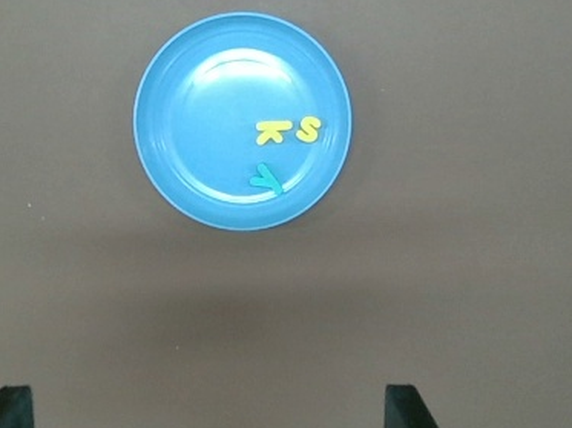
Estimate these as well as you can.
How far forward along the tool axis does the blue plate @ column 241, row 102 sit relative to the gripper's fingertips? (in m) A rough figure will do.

0.40m.

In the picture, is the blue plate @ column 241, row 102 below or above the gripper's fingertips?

Above.

